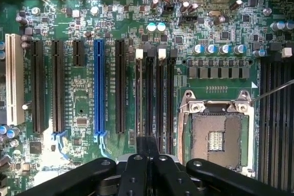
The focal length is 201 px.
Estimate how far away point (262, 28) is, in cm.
19.7
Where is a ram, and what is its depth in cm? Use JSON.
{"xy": [139, 94], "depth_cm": 19.9}
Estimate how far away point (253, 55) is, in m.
0.199
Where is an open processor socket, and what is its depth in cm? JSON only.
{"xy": [217, 136], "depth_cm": 20.0}
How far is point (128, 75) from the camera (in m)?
0.200
